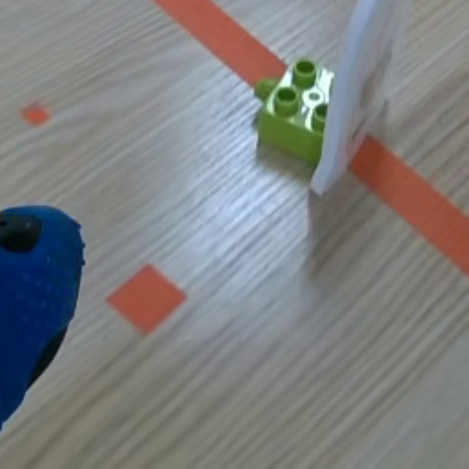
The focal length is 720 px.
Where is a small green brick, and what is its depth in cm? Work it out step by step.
Location: (293, 111)
Edges: (283, 150), (298, 60)
Apparent size = sqrt((298 - 283)^2 + (150 - 60)^2) = 91 px
Real size ≈ 3.5 cm
Distance = focal length * real size / apparent size = 720 * 3.5 / 91 = 27.7 cm
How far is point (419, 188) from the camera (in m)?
0.282
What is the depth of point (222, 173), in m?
0.274
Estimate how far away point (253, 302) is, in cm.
25.0
